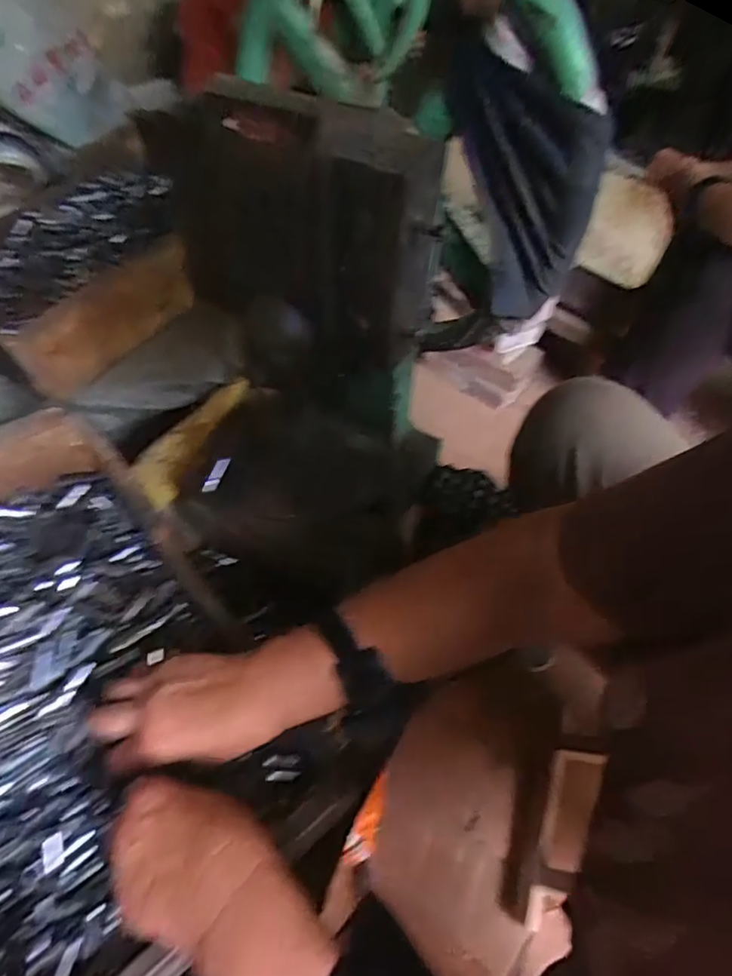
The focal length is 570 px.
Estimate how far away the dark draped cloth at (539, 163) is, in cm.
46.6
